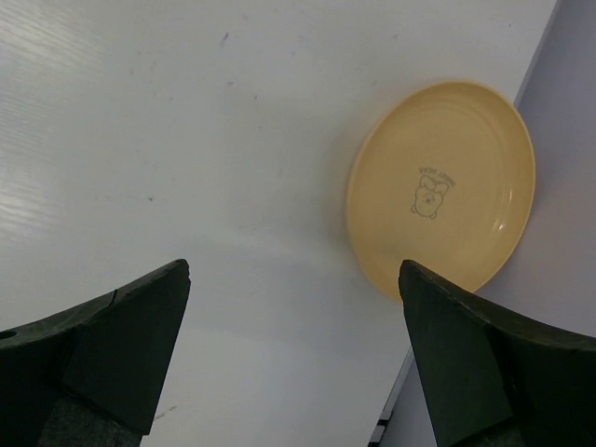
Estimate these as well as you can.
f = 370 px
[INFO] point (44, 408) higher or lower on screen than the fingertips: Lower.
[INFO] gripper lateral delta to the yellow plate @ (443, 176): Right: 0.132 m.
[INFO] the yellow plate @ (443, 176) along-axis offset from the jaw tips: 0.169 m.
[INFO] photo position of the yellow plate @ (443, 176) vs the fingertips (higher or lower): Higher.
